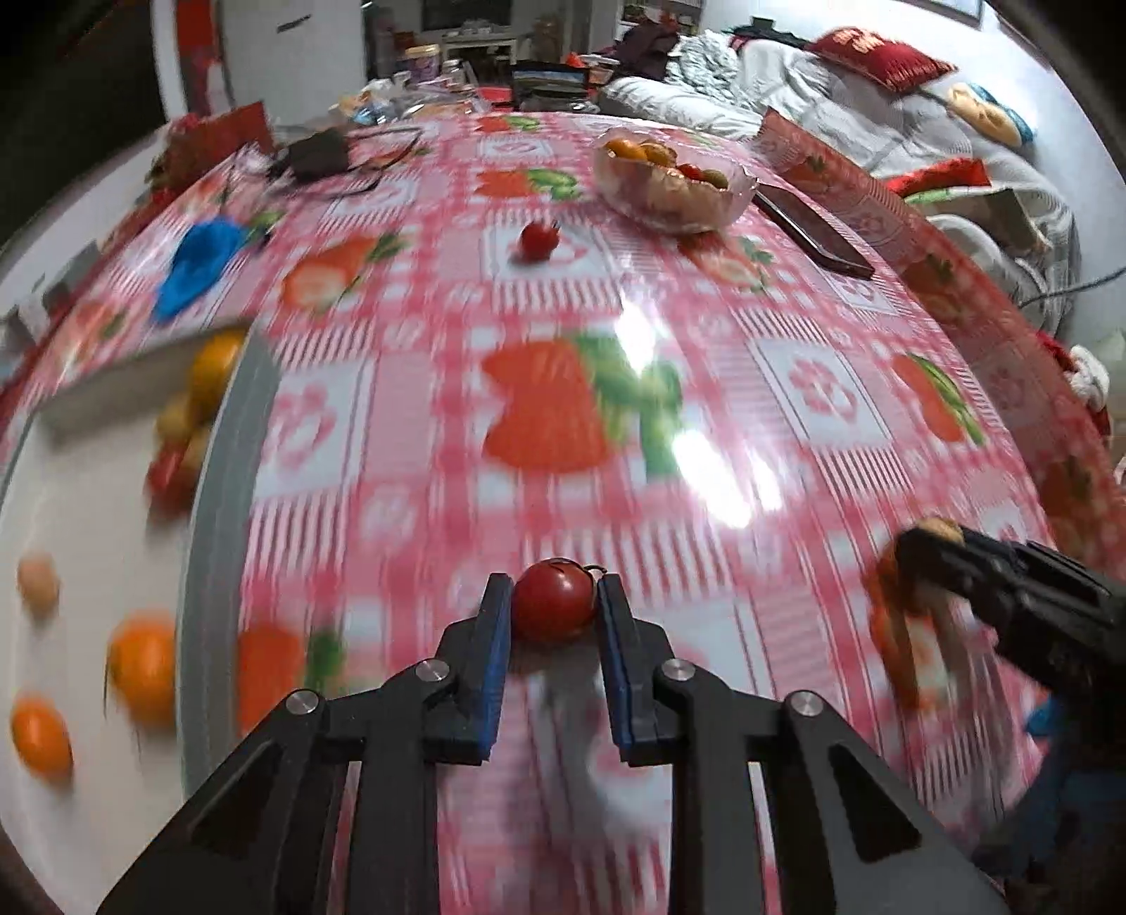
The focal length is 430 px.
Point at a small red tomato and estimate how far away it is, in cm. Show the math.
Location: (553, 598)
Opposite edges: (553, 558), (553, 641)
Size in pixels = 641 − 558 = 83 px
Physical size ≈ 2.2 cm
Distance from the camera = focal length × physical size / size in pixels = 430 × 2.2 / 83 = 11.4 cm
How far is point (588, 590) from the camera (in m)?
0.111
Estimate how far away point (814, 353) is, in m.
0.201
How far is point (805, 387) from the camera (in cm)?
18.5
